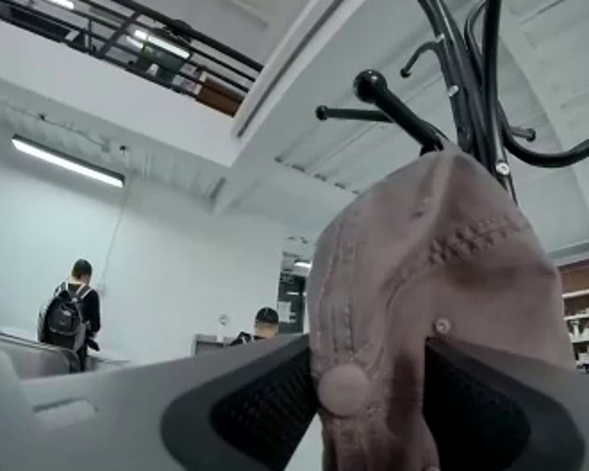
Prompt: Quick one: depth of the coat stand at (493, 24)?
Response: 13.4 centimetres

Prompt: How far is the cap at (414, 291) from me, looking through this camera?
Response: 9.4 centimetres

Prompt: Could you tell me how far apart the cap at (414, 291) and the coat stand at (493, 24) really are?
Response: 22.0 centimetres

Prompt: What depth would a depth sensor at the camera report for the surface at (527, 54)?
Response: 79.1 centimetres

